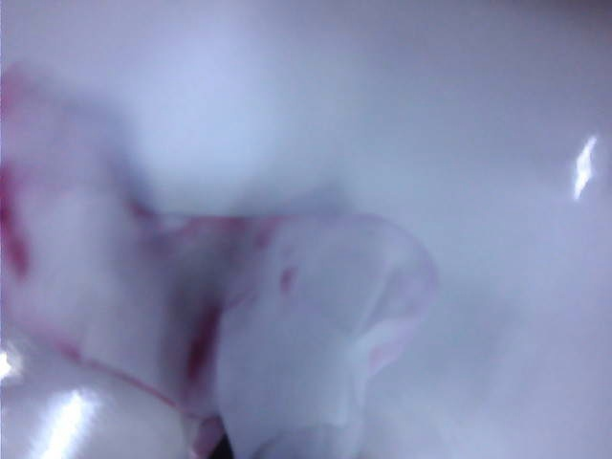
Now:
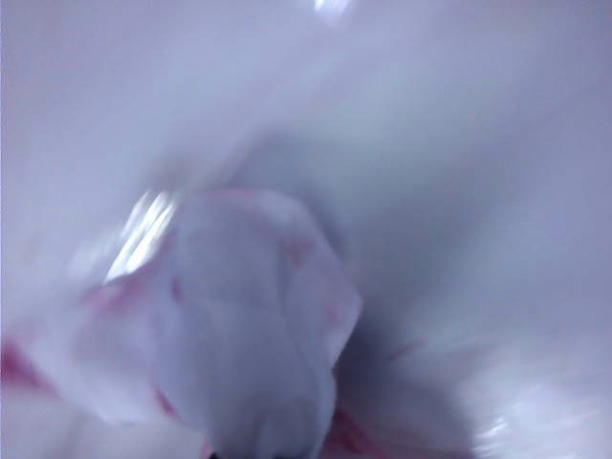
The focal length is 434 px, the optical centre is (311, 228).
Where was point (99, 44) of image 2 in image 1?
out of view
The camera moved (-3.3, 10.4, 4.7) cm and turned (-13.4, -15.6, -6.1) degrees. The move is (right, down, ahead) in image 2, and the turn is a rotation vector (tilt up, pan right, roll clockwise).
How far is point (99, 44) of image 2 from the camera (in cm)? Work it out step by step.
Match in image 1: out of view, so can't triangulate
Estimated depth ≈ 9.6 cm
